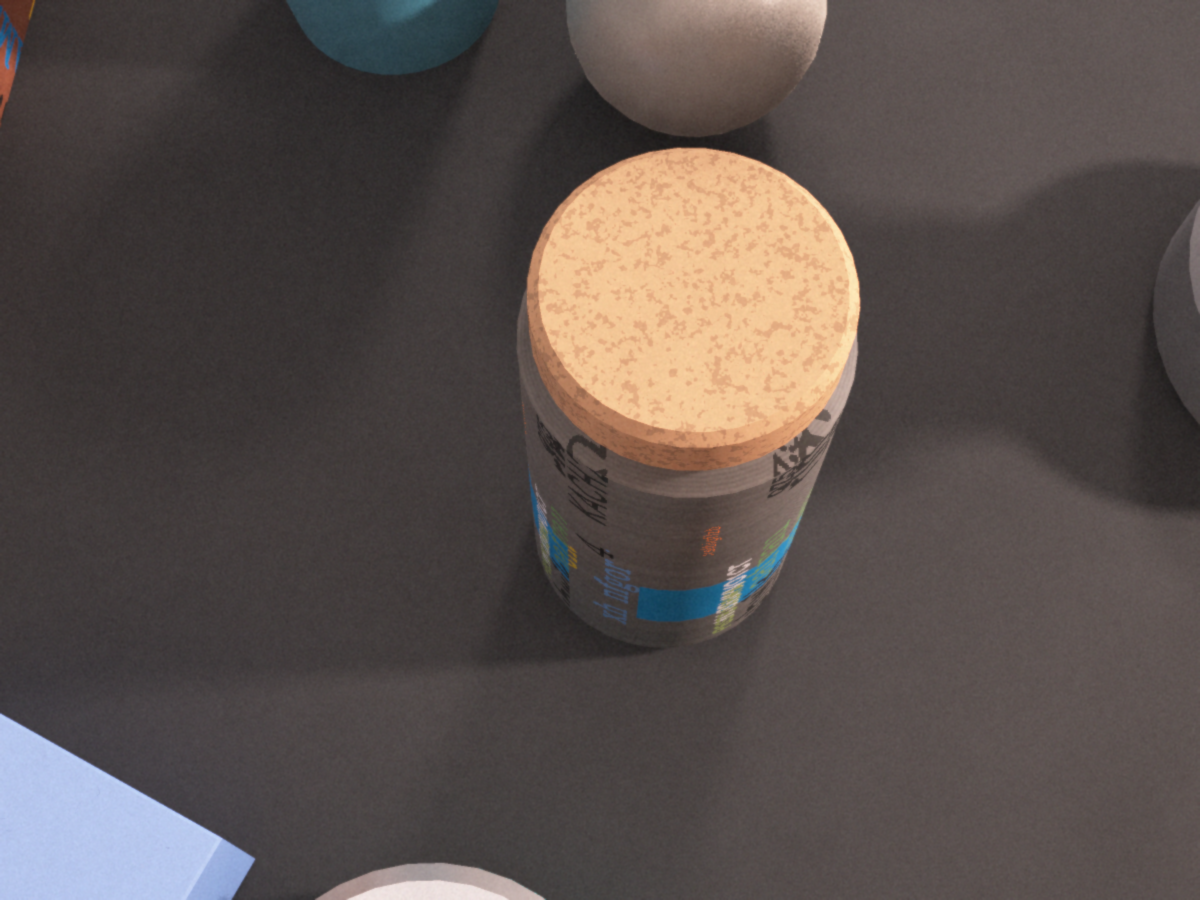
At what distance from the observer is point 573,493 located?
304 mm

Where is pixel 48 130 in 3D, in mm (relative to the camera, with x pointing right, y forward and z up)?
(-150, 440, 87)

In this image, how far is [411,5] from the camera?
1.347 ft

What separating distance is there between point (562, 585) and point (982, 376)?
12.5 centimetres

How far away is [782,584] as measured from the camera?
39.6 cm

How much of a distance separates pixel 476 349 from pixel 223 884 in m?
0.145

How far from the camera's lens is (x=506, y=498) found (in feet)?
1.322

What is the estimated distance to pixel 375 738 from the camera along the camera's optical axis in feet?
1.252

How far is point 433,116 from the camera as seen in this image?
1.450ft

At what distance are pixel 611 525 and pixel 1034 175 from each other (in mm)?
195

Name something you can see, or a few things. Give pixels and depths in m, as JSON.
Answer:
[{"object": "jar", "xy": [680, 387], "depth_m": 0.268}]

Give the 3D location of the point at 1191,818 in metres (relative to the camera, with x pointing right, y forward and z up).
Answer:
(0.138, 0.376, -0.086)

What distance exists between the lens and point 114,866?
33.4 centimetres

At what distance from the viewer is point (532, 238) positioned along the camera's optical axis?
42.9 centimetres

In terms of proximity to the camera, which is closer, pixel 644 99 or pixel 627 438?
pixel 627 438

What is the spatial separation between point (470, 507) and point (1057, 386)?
15.3cm

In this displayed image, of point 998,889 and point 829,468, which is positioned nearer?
point 998,889

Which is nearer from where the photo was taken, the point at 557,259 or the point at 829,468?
the point at 557,259
